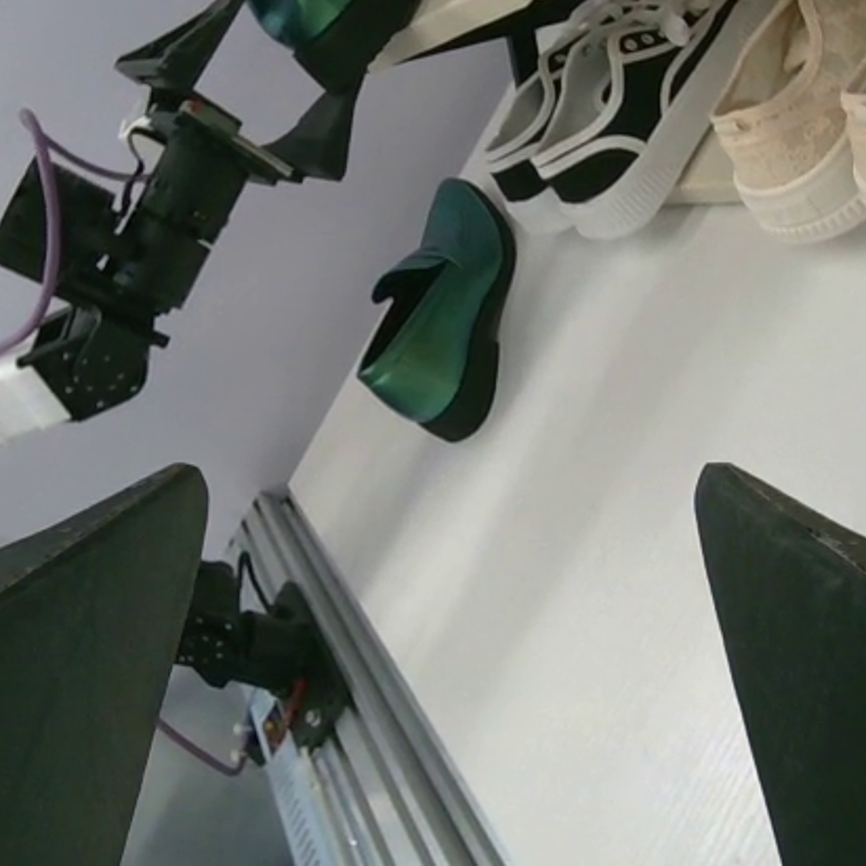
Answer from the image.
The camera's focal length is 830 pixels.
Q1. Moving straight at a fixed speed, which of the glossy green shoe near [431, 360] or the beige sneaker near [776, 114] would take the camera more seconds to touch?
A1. the glossy green shoe

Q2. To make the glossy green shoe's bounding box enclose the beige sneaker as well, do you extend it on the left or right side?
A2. right

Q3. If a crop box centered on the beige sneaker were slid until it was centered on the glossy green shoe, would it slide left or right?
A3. left

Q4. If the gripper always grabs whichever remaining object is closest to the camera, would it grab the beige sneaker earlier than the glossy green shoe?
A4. yes

